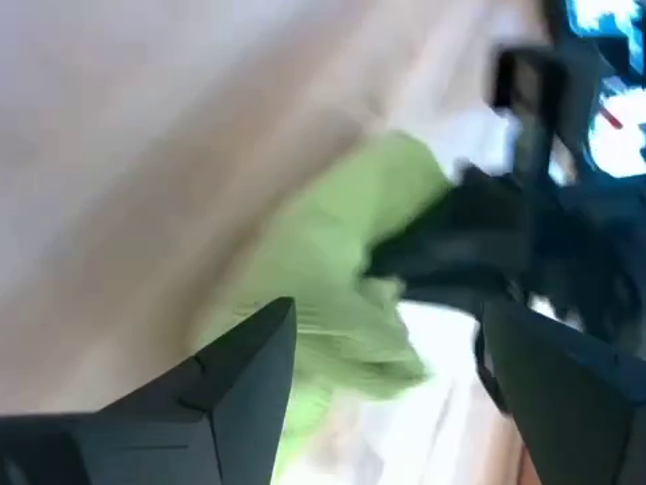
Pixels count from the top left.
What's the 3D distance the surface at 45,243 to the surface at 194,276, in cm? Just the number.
4.4

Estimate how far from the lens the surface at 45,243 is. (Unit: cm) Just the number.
11.8

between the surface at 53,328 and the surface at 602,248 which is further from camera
surface at 602,248

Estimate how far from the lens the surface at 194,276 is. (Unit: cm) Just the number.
15.0

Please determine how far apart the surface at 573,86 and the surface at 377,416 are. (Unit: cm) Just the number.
17.8

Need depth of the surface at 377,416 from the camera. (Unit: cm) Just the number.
22.9

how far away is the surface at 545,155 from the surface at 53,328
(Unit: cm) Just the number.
18.3

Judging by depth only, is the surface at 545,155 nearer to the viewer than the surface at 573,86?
No

